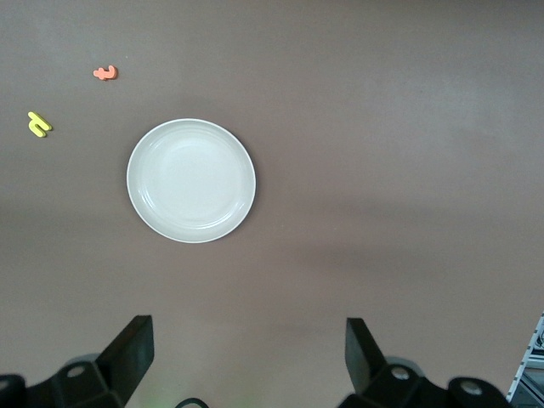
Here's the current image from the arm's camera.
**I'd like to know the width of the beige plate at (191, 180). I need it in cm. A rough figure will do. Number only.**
20

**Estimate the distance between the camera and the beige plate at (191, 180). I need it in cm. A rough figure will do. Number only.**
53

